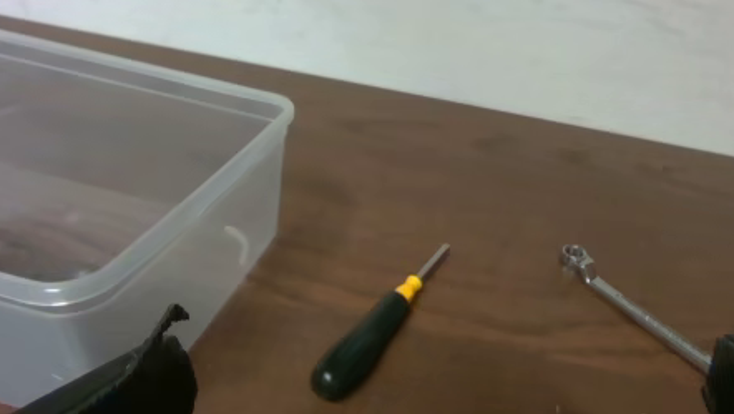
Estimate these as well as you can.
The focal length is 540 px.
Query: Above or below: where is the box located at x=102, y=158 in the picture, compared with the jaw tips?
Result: In the picture, the box located at x=102, y=158 is above the jaw tips.
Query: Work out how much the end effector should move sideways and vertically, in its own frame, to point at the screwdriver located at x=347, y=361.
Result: It's 5.1 cm to the left and 12.9 cm down in the gripper's frame.
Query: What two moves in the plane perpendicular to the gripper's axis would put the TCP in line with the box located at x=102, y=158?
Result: The sideways and vertical offset from the gripper's axis to the box located at x=102, y=158 is 23.8 cm to the left and 6.7 cm down.
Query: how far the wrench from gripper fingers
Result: It's 31.7 cm.
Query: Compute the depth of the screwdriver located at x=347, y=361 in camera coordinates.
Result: That's 27.8 cm.
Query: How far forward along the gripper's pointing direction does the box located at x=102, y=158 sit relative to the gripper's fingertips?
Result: Around 26.8 cm forward.
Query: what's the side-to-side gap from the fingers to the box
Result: My estimate is 23.8 cm to the left.
